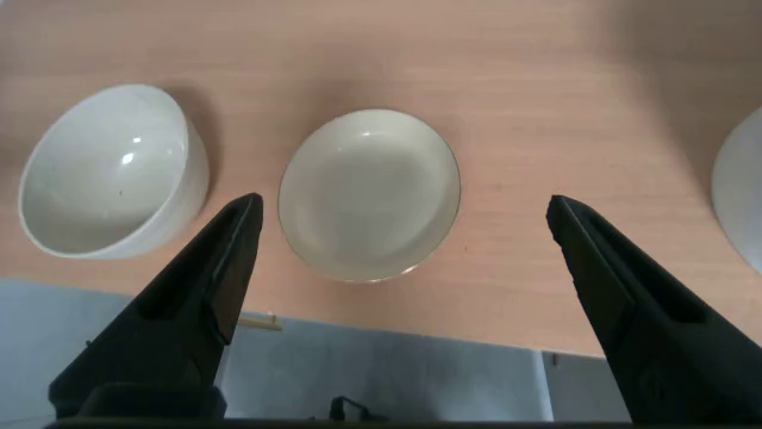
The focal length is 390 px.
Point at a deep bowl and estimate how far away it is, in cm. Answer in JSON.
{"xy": [113, 167], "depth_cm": 36.5}
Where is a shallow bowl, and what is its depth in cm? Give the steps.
Location: (369, 194)
Edge pixels: (304, 260), (434, 130)
Apparent size = √((434 - 304)² + (260 - 130)²) = 184 px
True size ≈ 14.6 cm
Depth = focal length · true size / apparent size = 390 · 14.6 / 184 = 30.9 cm
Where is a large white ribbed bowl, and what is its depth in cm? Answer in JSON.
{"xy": [741, 191], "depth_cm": 24.9}
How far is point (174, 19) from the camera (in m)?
0.460
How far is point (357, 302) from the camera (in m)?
0.303
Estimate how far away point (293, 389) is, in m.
0.987
